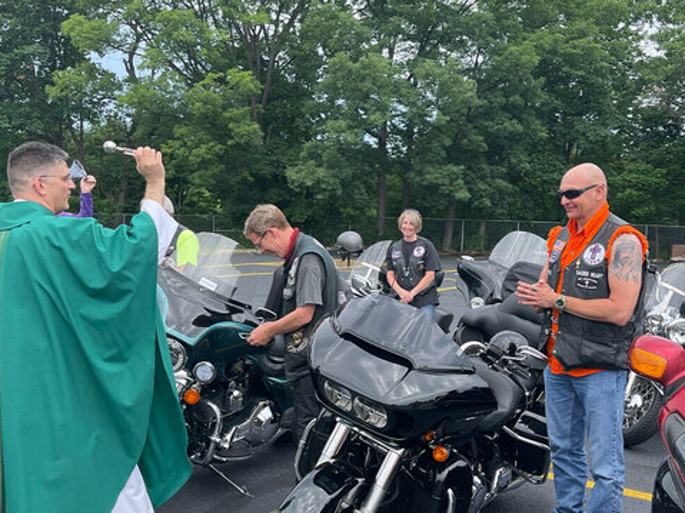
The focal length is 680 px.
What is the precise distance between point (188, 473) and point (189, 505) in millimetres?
1445

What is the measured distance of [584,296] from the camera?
10.8 feet

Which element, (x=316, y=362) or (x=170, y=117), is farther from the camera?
(x=170, y=117)

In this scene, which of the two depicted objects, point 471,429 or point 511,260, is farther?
point 511,260

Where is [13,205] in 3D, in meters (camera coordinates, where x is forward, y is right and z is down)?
(2.52, -1.23, -0.19)

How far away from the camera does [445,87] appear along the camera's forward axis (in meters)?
26.3

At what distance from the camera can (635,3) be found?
113 ft

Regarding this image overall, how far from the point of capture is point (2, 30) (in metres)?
29.6

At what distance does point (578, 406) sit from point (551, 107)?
2945 cm

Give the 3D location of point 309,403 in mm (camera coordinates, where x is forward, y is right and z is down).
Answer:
(3991, -194, 866)

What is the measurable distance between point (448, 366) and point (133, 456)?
1.29 meters

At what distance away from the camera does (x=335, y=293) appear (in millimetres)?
4199

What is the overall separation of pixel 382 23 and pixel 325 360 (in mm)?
27560

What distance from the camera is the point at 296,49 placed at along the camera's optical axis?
29577 mm

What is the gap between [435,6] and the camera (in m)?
28.6

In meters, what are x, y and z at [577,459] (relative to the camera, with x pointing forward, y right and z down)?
(3.43, 1.17, 1.02)

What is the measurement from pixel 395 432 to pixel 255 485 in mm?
2173

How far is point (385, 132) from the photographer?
92.5 ft

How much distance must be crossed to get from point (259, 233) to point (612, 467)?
2.34m

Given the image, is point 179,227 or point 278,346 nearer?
point 179,227

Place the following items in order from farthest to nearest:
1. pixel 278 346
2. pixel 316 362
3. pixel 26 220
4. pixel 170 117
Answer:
pixel 170 117
pixel 278 346
pixel 316 362
pixel 26 220

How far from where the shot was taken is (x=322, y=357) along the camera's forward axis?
2884 millimetres

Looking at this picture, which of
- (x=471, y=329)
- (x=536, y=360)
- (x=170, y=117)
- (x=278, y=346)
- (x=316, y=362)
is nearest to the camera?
(x=316, y=362)
